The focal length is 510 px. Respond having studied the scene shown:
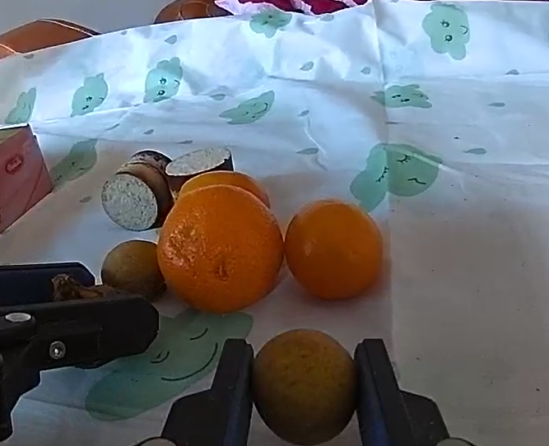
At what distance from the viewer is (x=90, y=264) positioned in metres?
0.236

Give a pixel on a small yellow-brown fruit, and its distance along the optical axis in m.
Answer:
(304, 387), 0.104 m

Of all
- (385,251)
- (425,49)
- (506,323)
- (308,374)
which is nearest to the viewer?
(308,374)

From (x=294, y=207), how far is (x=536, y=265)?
12.0cm

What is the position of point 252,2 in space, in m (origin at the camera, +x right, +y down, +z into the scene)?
(-0.129, -1.193, 2.549)

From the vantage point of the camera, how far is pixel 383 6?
45.4 cm

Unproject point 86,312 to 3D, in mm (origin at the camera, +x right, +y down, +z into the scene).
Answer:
(-54, 26, 137)

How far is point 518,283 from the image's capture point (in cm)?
17.3

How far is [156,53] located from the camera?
511 millimetres

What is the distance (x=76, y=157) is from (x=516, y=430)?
351 mm

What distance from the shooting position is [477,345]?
0.497 ft

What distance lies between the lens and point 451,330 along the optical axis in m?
0.159

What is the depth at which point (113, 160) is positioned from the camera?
353 mm

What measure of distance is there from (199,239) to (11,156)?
0.637ft

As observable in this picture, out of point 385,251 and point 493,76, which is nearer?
point 385,251

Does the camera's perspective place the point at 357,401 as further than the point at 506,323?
No

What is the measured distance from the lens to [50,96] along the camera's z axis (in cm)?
52.7

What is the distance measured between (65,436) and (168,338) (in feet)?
0.178
